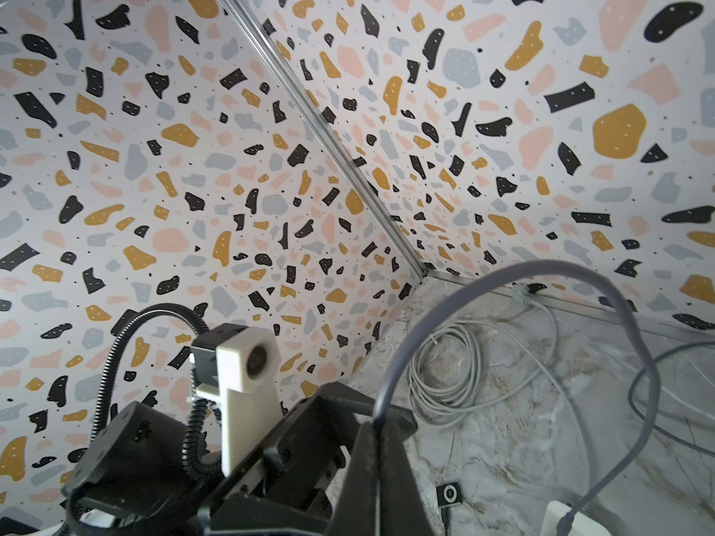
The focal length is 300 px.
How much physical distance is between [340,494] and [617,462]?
0.530m

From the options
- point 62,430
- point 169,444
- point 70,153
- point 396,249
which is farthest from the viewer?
point 396,249

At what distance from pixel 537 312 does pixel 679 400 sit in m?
0.247

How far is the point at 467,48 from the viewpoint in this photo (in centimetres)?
39.4

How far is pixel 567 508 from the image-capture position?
376 millimetres

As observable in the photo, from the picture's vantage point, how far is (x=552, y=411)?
0.481 metres

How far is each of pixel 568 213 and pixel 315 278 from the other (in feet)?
1.951

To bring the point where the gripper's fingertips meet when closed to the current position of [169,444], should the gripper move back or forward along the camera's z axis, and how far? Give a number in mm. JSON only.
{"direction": "forward", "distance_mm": 124}

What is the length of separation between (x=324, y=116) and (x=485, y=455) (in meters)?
0.747

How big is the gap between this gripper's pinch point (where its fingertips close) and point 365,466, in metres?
0.022

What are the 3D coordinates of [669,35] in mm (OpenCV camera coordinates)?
(291, -202, 257)

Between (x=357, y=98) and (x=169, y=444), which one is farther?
(x=357, y=98)

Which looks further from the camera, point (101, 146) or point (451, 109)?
point (101, 146)

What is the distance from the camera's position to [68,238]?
1.967ft

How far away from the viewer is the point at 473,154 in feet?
1.677

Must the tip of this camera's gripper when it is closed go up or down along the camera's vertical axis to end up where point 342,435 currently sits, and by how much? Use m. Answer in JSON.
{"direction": "down", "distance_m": 0.074}

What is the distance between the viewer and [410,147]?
23.97 inches

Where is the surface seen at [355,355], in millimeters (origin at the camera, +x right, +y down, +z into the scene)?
(-2, 249, 919)

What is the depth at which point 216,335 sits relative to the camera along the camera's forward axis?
20.3cm

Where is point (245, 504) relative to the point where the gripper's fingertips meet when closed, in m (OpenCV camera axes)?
(-0.064, 0.063, 0.064)

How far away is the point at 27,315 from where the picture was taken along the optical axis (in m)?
0.587

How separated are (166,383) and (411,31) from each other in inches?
31.44

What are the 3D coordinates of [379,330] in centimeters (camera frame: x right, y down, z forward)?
(7.3, 18.4, 94.9)

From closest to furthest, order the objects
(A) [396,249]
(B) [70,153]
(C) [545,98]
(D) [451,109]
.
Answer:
(C) [545,98], (D) [451,109], (B) [70,153], (A) [396,249]

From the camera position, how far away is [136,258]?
25.56 inches

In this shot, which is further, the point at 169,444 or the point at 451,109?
the point at 451,109

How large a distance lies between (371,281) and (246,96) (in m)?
0.538
